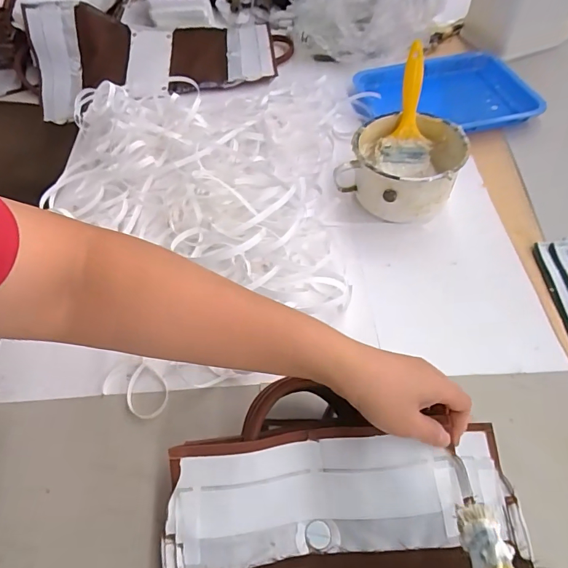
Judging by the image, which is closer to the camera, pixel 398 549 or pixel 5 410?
pixel 398 549

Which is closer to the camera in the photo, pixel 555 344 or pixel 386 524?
pixel 386 524

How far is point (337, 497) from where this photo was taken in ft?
1.087

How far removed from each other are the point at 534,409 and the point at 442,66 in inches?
25.41

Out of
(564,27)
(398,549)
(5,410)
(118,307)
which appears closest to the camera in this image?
(118,307)

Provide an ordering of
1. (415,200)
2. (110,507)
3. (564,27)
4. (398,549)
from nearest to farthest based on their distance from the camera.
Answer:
(398,549) < (110,507) < (415,200) < (564,27)

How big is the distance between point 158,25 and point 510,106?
0.815 m

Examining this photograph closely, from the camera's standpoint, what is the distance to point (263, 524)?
0.329 meters

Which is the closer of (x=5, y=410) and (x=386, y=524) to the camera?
(x=386, y=524)

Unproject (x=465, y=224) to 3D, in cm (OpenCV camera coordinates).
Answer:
(24.4, -8.0, 55.6)

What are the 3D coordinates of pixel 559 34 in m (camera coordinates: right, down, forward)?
(0.532, -0.482, 0.802)

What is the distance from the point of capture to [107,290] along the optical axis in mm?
261

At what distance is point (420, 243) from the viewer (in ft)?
1.870

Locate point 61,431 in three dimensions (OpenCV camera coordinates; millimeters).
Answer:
(-235, 156, 438)

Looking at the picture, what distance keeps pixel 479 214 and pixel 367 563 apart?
0.436 meters

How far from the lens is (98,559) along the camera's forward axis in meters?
0.375

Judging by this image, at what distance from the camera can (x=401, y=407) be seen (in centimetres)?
29.6

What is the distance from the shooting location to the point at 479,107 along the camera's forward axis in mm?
728

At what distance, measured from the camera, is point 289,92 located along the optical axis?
0.780 meters

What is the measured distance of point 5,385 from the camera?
18.52 inches

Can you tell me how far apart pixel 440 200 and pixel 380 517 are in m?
0.399

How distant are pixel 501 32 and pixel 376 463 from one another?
0.874m

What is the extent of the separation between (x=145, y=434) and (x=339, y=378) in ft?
0.819
